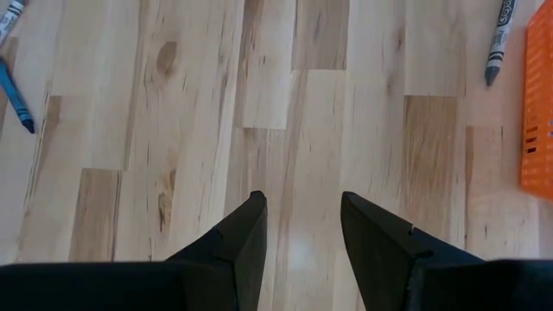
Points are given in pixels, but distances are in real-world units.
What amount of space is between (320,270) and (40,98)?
11.46 inches

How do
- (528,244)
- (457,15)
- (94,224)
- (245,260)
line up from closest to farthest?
1. (245,260)
2. (528,244)
3. (457,15)
4. (94,224)

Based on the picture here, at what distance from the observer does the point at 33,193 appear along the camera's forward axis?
0.803ft

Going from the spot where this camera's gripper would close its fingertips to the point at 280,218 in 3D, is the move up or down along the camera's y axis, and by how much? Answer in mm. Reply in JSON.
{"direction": "down", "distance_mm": 30}

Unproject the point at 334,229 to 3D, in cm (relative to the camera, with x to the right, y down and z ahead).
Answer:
(3.9, 5.5, 20.7)

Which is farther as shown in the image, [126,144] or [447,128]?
[126,144]

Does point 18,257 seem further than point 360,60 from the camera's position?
Yes

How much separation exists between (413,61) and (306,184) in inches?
4.91

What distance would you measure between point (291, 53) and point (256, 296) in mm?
192

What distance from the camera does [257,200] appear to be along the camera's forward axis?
0.310 ft

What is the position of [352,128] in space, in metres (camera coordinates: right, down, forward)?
(0.054, -0.021, 0.214)

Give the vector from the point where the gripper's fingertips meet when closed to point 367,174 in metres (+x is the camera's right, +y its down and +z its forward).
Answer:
(0.053, -0.004, 0.099)

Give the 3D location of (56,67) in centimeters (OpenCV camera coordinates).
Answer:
(-20.9, -8.1, 25.7)

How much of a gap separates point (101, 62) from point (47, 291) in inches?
10.79

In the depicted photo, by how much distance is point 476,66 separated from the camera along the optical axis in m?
0.206

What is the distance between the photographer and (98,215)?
0.768 ft

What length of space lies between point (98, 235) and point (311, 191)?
7.14 inches

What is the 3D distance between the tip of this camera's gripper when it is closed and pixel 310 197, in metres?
0.105

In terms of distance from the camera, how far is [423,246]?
64 mm

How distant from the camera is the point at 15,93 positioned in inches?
9.99

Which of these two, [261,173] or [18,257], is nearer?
[261,173]

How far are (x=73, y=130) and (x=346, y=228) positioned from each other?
261 millimetres

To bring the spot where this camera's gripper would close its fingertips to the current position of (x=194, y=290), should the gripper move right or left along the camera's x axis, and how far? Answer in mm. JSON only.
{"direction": "left", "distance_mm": 22}

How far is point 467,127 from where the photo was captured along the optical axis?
20.2 cm

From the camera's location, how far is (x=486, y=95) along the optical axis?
0.203 m

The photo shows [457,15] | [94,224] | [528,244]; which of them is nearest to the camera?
[528,244]

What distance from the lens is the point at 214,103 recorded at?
23.2 cm
